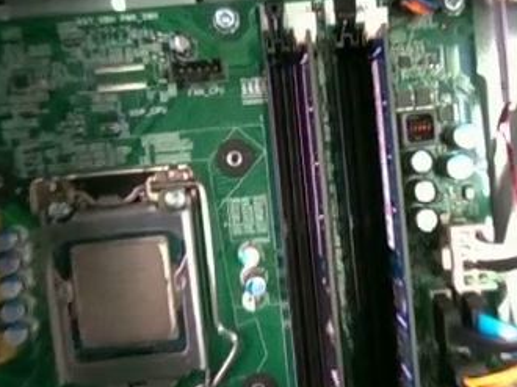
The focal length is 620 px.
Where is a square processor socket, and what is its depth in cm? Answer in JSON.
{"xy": [121, 276], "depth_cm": 19.1}
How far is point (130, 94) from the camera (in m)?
0.194
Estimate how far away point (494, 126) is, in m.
0.210
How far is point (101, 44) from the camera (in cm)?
19.3
